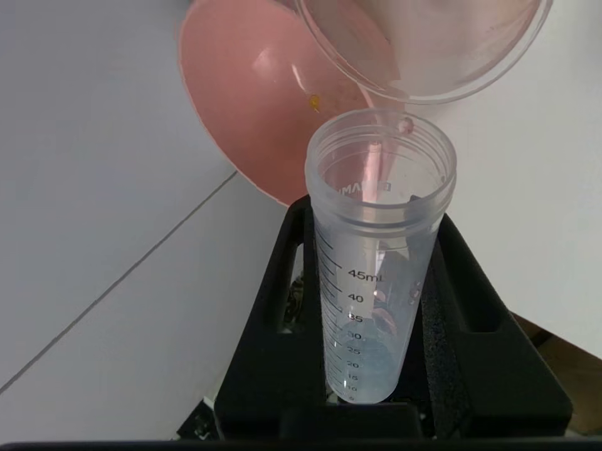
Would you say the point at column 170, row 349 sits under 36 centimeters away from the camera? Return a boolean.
false
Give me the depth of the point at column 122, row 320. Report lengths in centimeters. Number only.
42.7
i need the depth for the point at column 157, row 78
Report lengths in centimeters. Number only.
32.8
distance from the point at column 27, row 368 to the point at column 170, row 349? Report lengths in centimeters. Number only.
18.8
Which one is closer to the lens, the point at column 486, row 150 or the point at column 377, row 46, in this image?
point at column 377, row 46
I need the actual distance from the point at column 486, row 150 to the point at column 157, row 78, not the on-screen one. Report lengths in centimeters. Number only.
25.5
